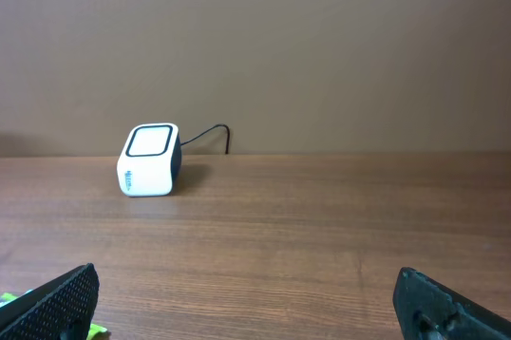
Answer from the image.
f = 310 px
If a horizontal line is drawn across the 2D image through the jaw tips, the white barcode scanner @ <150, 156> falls above it.
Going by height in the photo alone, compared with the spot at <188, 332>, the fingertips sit higher.
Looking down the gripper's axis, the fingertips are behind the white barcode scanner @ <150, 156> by 39 cm.
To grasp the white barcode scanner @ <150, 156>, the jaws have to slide left.
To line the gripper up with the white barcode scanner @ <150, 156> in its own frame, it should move 16 cm to the left and 12 cm down.
